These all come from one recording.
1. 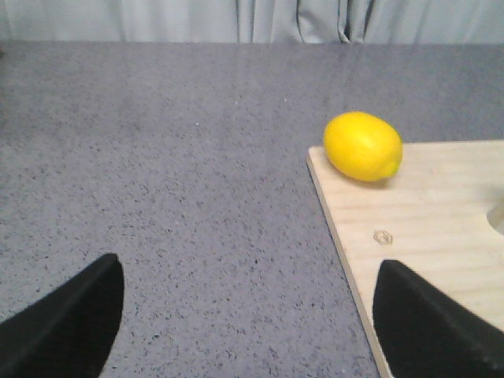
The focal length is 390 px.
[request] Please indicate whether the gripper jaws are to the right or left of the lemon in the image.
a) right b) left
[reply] b) left
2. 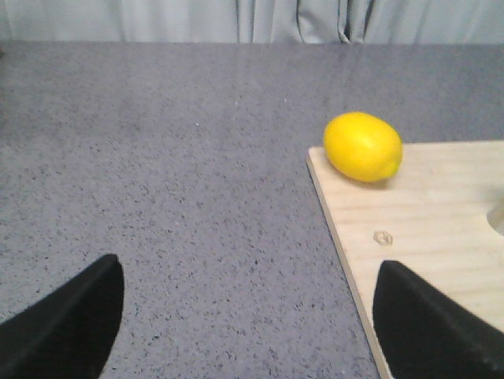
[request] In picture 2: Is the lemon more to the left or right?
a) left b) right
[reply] b) right
